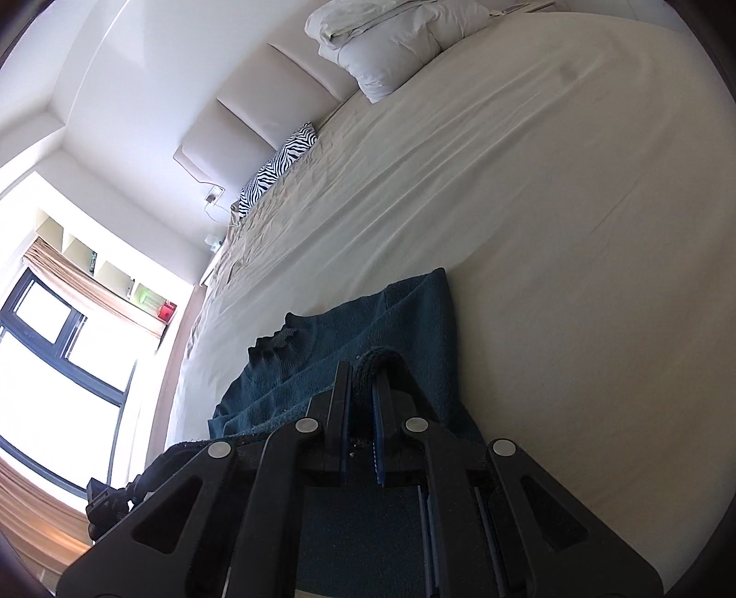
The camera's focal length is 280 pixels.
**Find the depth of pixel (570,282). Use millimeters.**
176 mm.

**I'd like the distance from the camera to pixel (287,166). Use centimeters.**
128.4 cm.

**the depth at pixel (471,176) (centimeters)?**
31.0 cm.

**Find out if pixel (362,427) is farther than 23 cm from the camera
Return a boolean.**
False

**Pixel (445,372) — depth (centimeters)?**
21.6 cm.

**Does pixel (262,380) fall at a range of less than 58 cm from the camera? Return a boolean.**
True

